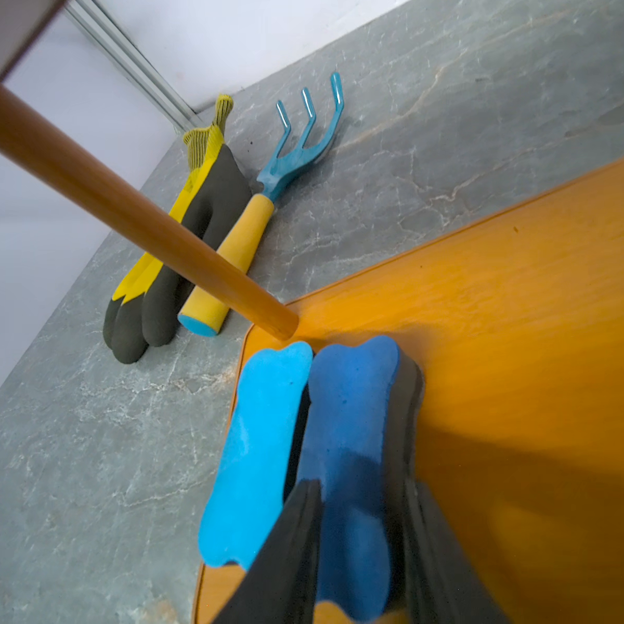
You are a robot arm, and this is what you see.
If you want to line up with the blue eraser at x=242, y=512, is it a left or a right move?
Left
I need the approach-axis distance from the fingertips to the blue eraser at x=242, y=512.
10 mm
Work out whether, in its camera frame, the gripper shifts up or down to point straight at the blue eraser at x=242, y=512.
Down
